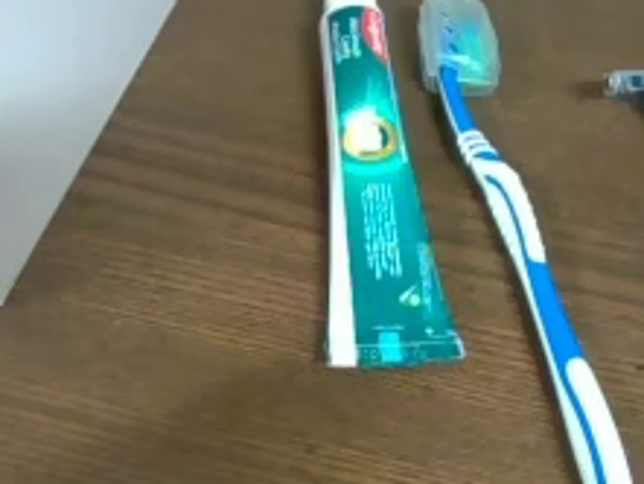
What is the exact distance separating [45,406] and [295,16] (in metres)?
0.169

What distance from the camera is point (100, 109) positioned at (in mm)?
286

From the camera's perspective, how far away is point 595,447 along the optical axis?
9.00 inches

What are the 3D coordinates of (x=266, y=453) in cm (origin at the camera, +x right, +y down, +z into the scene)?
(-1.4, 5.1, 23.0)

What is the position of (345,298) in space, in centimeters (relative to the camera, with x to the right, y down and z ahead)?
(0.6, 1.5, 25.0)

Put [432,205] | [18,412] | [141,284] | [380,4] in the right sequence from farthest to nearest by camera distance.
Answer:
[380,4]
[432,205]
[141,284]
[18,412]

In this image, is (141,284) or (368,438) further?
(141,284)

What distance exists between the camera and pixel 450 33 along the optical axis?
1.032ft

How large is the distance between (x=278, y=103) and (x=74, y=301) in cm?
9.7

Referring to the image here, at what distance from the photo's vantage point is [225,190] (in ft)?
0.923

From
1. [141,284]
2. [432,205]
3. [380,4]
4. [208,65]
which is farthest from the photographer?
[380,4]

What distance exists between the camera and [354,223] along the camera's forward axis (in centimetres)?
26.0

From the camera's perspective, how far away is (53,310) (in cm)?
25.1

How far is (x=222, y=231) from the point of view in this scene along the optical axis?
0.271 m

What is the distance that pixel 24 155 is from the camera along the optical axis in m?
0.240

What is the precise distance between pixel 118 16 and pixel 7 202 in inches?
2.90

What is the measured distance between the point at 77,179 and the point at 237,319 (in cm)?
6.9

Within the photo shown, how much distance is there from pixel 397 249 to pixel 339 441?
54mm

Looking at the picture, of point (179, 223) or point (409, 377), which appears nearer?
point (409, 377)

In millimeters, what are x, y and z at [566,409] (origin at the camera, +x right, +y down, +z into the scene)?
(60, 42, 237)

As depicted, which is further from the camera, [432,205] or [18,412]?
[432,205]

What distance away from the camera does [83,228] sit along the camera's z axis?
269 millimetres

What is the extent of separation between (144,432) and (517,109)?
0.530 feet
